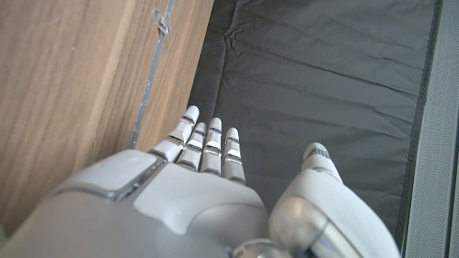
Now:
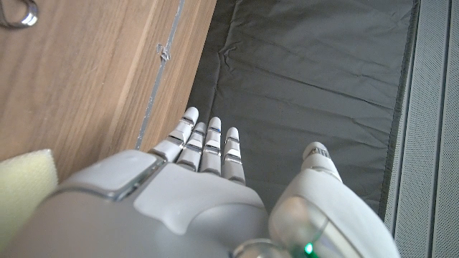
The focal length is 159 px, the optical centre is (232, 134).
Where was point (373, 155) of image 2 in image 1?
[394, 146]
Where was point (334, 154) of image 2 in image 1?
[352, 146]
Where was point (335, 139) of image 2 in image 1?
[353, 130]
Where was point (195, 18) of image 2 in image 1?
out of view
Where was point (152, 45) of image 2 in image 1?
[146, 9]
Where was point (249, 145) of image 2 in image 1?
[259, 138]
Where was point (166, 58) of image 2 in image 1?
[165, 31]
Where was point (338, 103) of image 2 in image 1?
[356, 90]
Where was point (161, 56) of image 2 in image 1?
[158, 28]
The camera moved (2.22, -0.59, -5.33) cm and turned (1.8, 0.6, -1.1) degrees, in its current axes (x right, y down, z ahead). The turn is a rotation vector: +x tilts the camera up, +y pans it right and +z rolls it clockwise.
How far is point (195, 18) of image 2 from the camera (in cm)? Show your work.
In image 1: out of view, so can't triangulate
Estimated depth ≈ 40.6 cm
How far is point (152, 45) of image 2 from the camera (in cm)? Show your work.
In image 1: (146, 9)
Lens distortion: small, but non-square pixels can throw off triangulation
Estimated depth ≈ 24.3 cm
